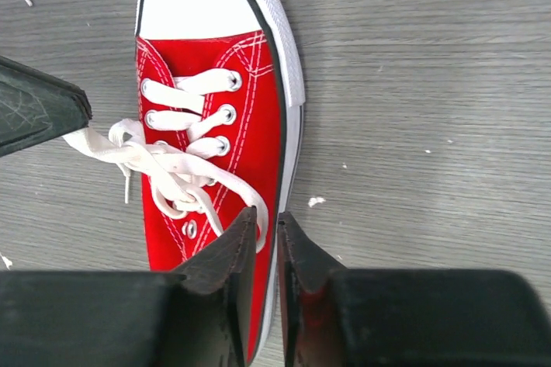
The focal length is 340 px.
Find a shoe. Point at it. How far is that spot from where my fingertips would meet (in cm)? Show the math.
Where the fingertips would meet: pixel (264, 220), depth ≈ 14.9 cm
Shoe: pixel (211, 146), depth ≈ 16.5 cm
Forward = object depth − fingertip depth = 16.5 − 14.9 = 1.6 cm
Right of the fingertips ≈ -2.7 cm
Down from the fingertips ≈ -3.4 cm
Distance = √(forward² + right² + down²) = √(1.6² + (-2.7)² + (-3.4)²) = 4.6 cm
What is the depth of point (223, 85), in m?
0.16
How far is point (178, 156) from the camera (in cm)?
15.1
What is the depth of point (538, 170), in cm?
16.7
